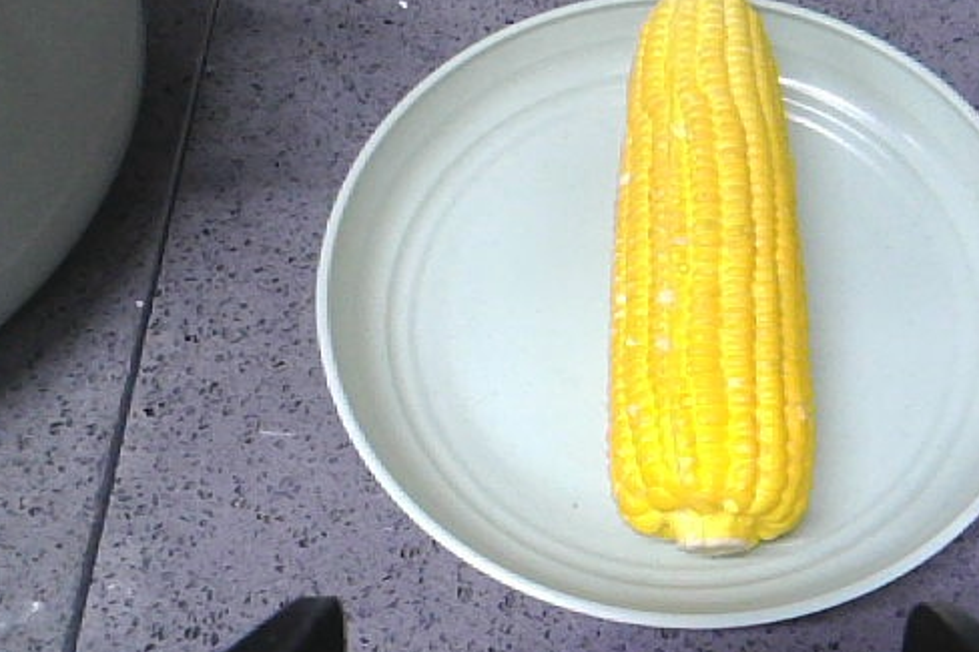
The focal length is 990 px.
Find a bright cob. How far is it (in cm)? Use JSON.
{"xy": [709, 336], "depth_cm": 23.1}
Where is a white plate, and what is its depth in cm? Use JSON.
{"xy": [464, 261], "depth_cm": 28.7}
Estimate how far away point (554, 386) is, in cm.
27.1
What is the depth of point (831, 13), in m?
0.341
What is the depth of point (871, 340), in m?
0.278
